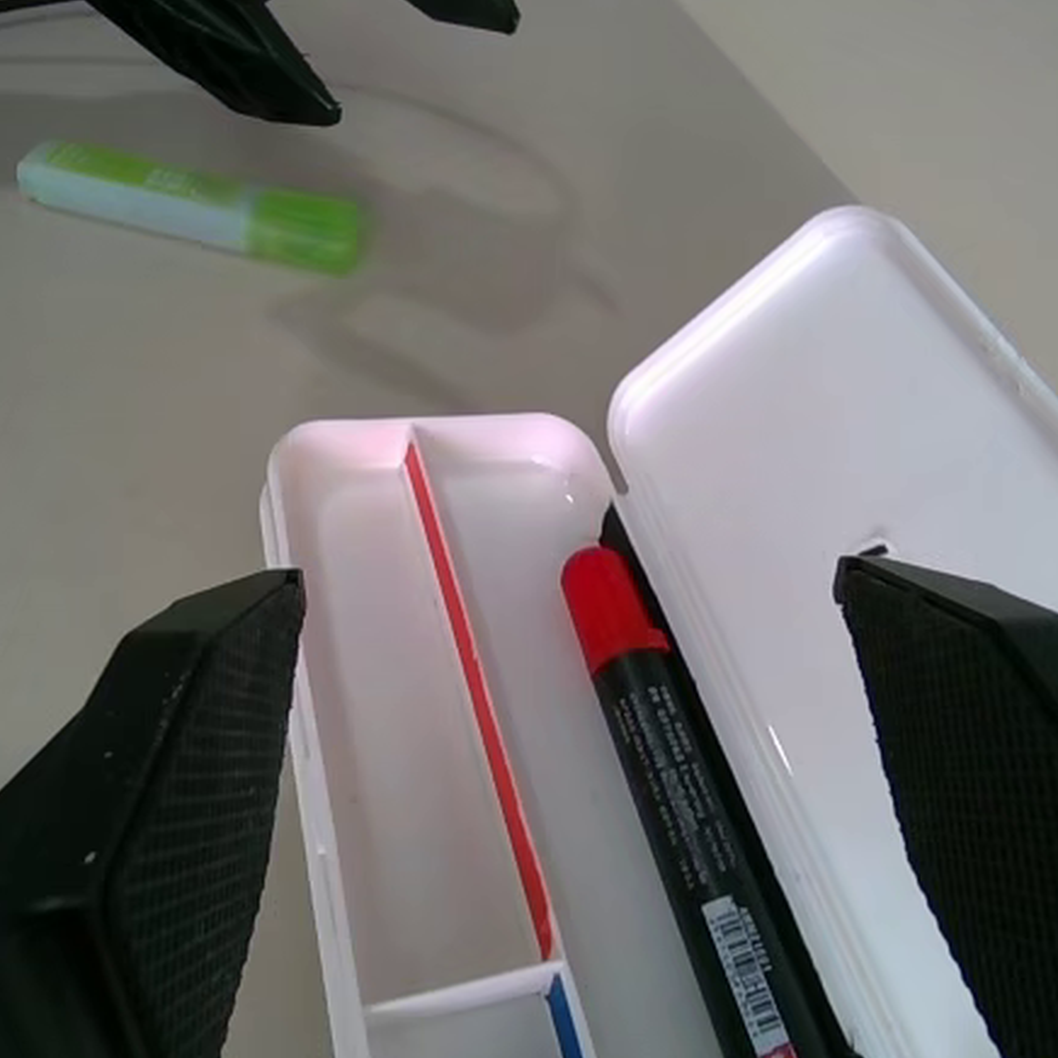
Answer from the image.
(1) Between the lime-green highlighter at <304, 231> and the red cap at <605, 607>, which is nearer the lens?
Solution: The red cap at <605, 607> and the lime-green highlighter at <304, 231> differ in depth, and the closer of them is the red cap.
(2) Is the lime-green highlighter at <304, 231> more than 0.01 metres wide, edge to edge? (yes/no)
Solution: Yes.
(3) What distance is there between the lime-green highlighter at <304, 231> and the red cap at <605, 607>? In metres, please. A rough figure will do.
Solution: Straight-line distance, the lime-green highlighter at <304, 231> to the red cap at <605, 607>: 0.17 metres.
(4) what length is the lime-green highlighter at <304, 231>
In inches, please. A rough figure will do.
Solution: At its longest, the lime-green highlighter at <304, 231> measures roughly 4 inches.
